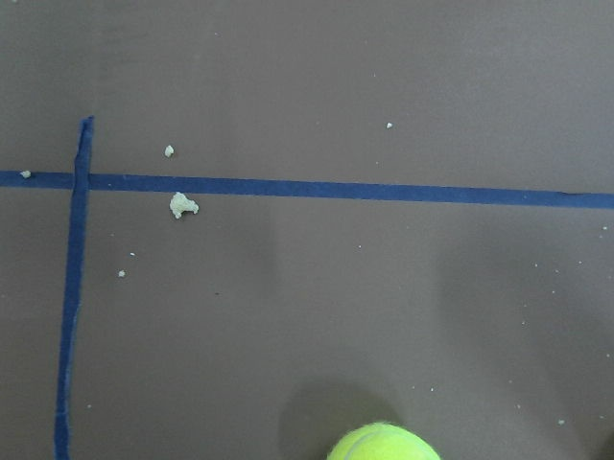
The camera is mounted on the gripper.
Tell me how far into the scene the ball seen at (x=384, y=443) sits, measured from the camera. 0.23 m
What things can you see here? There are strips of blue tape, scattered pale crumbs and part of a yellow-green tennis ball on a brownish-grey surface.
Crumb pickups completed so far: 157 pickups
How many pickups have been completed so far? 157 pickups
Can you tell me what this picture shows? It shows a brownish-grey surface seen from above, with crossing blue tape lines, scattered pale crumbs and a tennis ball partly in view at the bottom edge.
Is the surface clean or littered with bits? Littered with small pale bits
